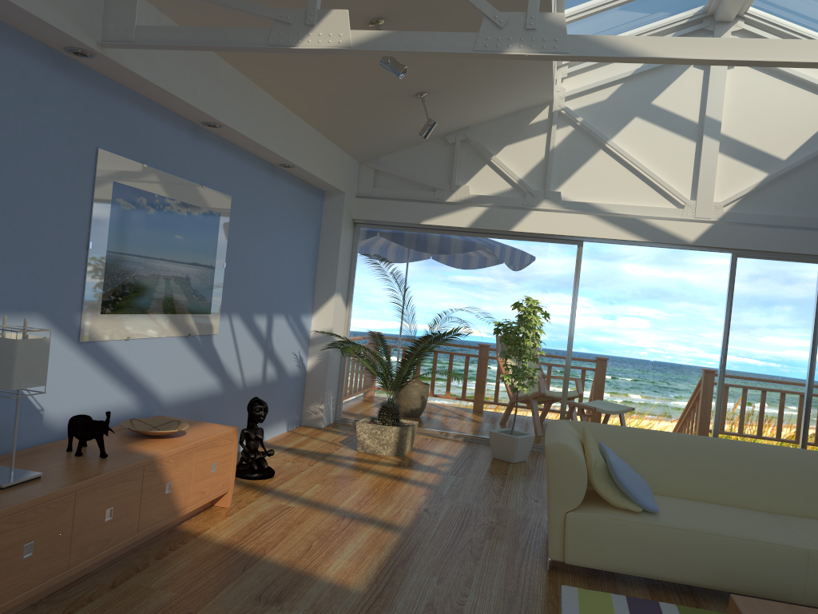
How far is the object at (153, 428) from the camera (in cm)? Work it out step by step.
Edge pixels: (119, 425), (189, 425)
Physical size ≈ 35.5 cm
Size in pixels = 189 - 119 = 70 px
Focal length ≈ 710 px
Depth = focal length * physical size / size in pixels = 710 * 35.5 / 70 = 360.1 cm
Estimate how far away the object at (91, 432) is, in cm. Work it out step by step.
Edge pixels: (68, 432), (113, 432)
Physical size ≈ 19.9 cm
Size in pixels = 113 - 68 = 45 px
Depth = focal length * physical size / size in pixels = 710 * 19.9 / 45 = 314.0 cm
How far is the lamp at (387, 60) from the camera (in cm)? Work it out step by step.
Edge pixels: (371, 19), (400, 79)
Physical size ≈ 39.2 cm
Size in pixels = sqrt((400 - 371)^2 + (79 - 19)^2) = 67 px
Depth = focal length * physical size / size in pixels = 710 * 39.2 / 67 = 415.4 cm
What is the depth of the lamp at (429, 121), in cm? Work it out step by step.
Edge pixels: (422, 91), (426, 139)
Physical size ≈ 37.4 cm
Size in pixels = sqrt((426 - 422)^2 + (139 - 91)^2) = 48 px
Depth = focal length * physical size / size in pixels = 710 * 37.4 / 48 = 553.2 cm
